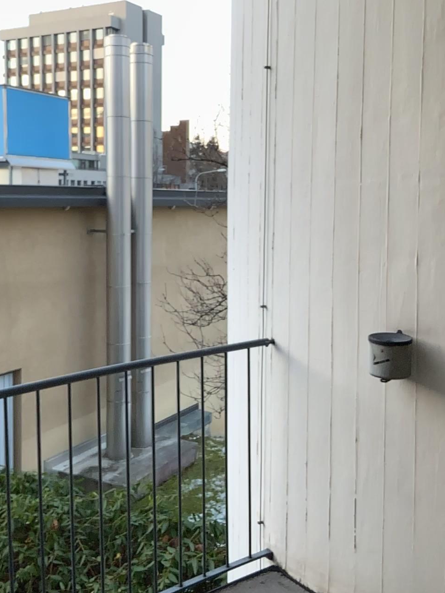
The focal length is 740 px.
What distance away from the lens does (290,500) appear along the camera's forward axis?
327 cm

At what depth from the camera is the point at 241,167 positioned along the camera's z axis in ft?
11.7

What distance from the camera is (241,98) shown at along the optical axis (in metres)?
3.52

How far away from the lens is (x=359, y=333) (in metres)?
2.93

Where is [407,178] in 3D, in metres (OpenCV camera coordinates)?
(0.68, -0.44, 2.73)

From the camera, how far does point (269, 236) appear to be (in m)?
3.33

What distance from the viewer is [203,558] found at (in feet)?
10.4

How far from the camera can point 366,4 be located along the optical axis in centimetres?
275

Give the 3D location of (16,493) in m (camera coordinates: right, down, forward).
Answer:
(-0.71, 0.68, 2.57)

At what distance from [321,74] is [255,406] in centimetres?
150

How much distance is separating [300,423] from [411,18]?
167 centimetres

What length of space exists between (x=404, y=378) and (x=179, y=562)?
1.20 meters

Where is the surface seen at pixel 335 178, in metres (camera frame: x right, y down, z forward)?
(0.45, -0.47, 2.94)

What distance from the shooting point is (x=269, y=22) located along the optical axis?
3219 mm

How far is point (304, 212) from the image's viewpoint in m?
3.09

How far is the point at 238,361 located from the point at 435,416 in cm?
105
